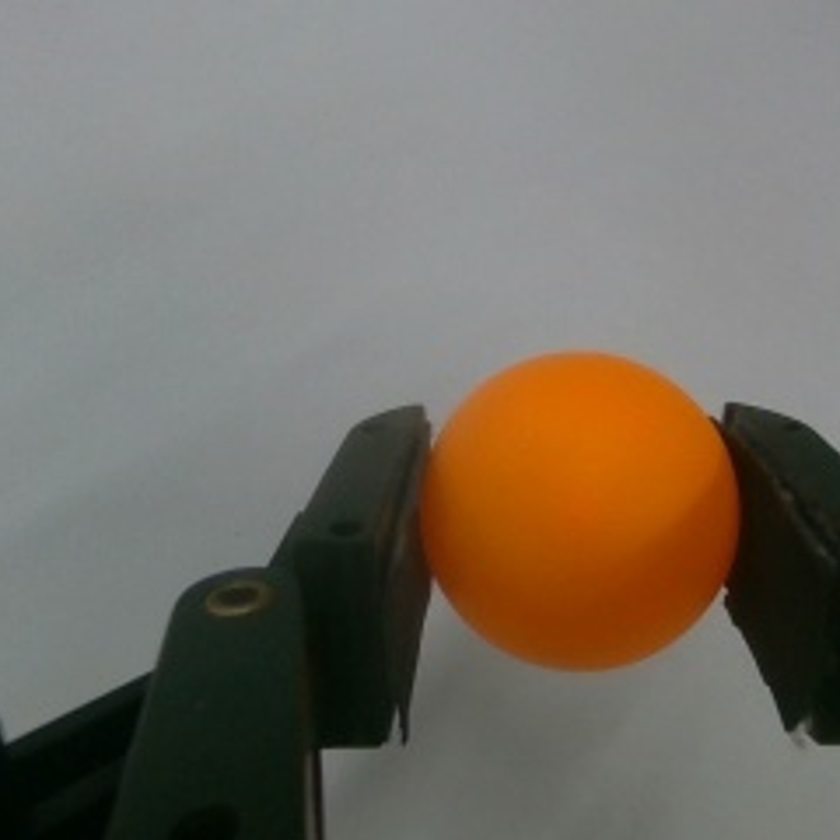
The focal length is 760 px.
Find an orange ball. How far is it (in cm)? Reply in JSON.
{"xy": [579, 484], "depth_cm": 6.9}
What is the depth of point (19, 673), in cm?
12.9
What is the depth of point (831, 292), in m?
0.23
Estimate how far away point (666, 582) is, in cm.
7.6
